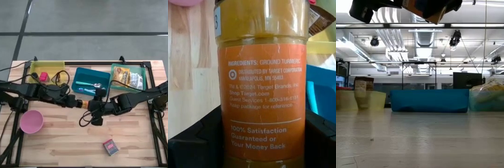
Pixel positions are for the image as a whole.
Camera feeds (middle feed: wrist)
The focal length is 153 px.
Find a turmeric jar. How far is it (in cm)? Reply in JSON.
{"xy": [260, 70], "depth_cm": 6.2}
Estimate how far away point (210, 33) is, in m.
0.38
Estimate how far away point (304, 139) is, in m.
0.07
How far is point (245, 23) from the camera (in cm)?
6.0
